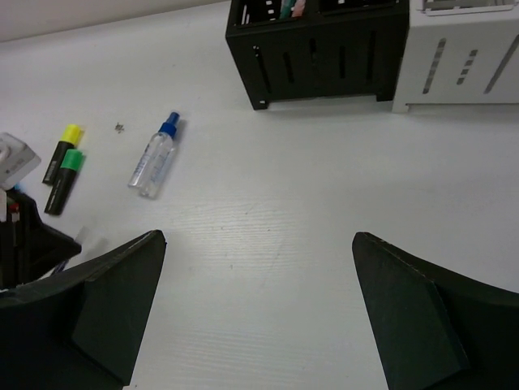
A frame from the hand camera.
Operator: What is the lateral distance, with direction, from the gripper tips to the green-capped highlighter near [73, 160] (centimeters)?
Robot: left 28.5
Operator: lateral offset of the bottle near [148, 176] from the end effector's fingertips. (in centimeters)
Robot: left 14.8
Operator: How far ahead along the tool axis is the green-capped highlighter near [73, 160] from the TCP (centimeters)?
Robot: 27.5
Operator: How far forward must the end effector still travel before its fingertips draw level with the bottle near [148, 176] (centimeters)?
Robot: 21.8
